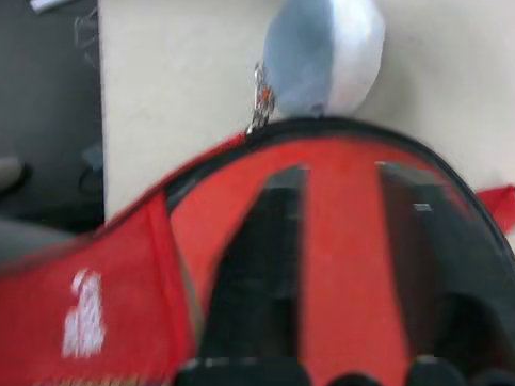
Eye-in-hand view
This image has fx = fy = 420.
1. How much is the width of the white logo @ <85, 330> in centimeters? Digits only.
1.3
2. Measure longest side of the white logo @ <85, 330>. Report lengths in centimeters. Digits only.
3.6
